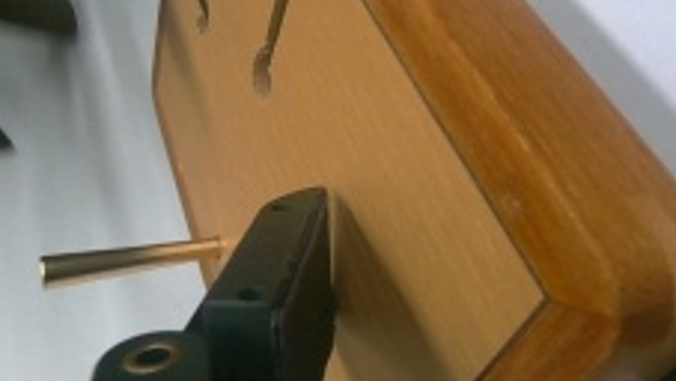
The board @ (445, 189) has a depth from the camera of 7.5cm.
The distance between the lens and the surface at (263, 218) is 9.4cm.
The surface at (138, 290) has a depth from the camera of 21.7cm.
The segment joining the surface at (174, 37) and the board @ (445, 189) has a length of 15.9cm.
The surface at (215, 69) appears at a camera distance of 17.9cm.
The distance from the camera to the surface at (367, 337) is 9.5cm.
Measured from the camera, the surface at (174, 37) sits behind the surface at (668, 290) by 15.2cm.
